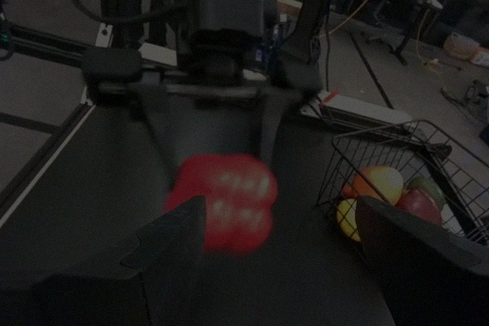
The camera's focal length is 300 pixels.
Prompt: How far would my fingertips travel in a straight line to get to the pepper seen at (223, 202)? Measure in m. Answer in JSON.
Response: {"result_m": 0.085}

